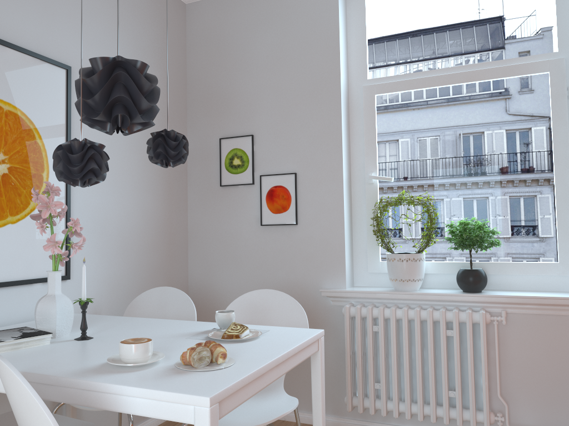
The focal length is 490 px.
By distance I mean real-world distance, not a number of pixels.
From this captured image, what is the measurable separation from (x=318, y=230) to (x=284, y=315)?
2.64 feet

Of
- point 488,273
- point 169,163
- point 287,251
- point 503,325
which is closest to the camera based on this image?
point 169,163

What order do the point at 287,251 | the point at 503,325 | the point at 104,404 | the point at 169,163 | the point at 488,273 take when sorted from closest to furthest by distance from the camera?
the point at 104,404 → the point at 169,163 → the point at 503,325 → the point at 488,273 → the point at 287,251

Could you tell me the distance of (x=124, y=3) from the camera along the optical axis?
2.86 m

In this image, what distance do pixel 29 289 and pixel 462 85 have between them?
2.52 m

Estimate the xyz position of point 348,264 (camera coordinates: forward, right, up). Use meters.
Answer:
(2.97, 0.48, -0.35)

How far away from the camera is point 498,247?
2.62m

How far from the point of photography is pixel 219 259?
3.25 m

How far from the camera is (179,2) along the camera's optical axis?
3373 mm

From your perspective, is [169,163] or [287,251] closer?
[169,163]

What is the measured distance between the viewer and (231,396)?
1205 mm

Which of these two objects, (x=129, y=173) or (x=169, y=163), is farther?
(x=129, y=173)

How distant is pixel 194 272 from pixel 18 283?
1.34 metres

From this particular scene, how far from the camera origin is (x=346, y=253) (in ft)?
9.62

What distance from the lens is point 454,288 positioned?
2.82m

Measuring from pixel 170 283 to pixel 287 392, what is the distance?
0.99 metres

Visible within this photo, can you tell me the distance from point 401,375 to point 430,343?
314mm

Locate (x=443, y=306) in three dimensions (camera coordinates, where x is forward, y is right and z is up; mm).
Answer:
(2664, 938, -536)

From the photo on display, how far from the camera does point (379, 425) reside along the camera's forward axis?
2.77m

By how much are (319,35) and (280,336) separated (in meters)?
2.02

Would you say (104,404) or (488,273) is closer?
(104,404)

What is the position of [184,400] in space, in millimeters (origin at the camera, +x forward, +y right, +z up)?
(1125, -195, -441)

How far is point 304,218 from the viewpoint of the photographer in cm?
302
